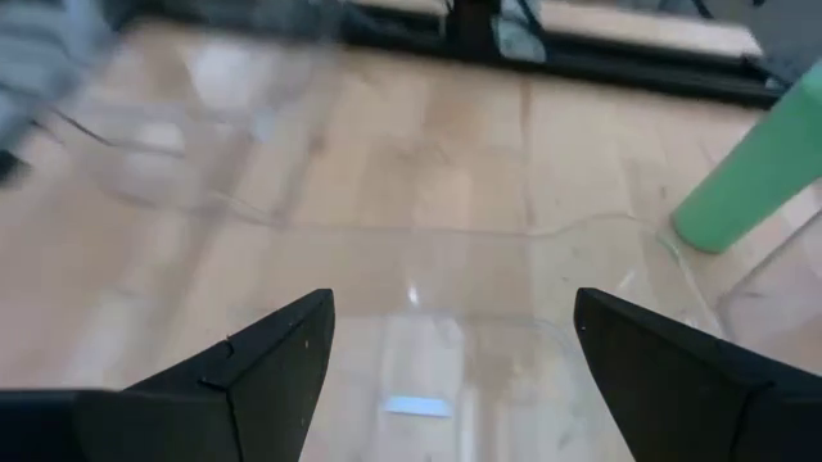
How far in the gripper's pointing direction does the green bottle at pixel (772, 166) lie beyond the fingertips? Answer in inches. About 6.8 in, forward only.
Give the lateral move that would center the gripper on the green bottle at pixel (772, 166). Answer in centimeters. 22.6 cm right, approximately.
